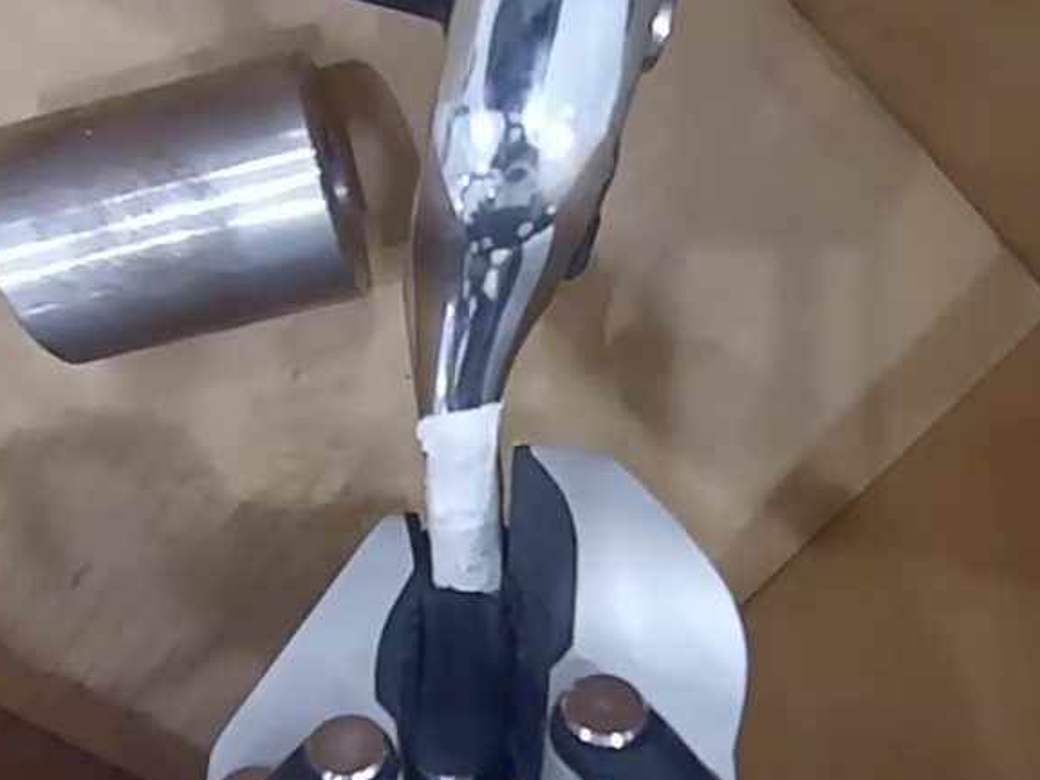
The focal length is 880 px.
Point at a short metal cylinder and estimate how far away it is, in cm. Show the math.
Position in the image: (186, 206)
Edge pixels: (139, 93), (200, 332)
Size in the image = √((200 − 139)² + (332 − 93)²) = 247 px
Actual size ≈ 3.8 cm
Distance from the camera = focal length × actual size ÷ size in the image = 880 × 3.8 ÷ 247 = 13.5 cm
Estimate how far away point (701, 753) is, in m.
0.087
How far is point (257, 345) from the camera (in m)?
0.173
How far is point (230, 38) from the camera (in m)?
0.150
